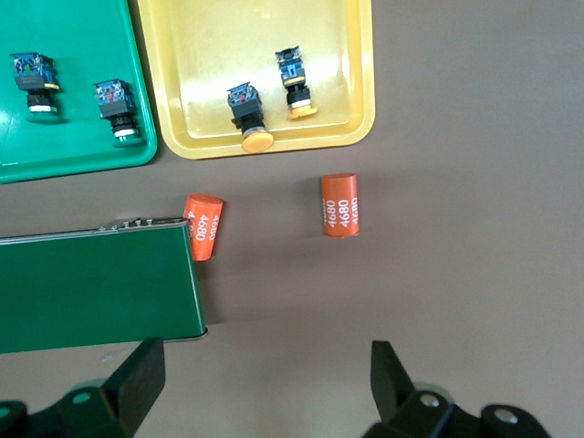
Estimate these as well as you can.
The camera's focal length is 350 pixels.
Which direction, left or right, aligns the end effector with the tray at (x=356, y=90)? right
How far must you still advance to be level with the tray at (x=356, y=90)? That'd be 0.300 metres.
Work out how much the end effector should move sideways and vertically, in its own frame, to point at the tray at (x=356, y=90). Shift 0.091 metres right and 0.189 metres up.
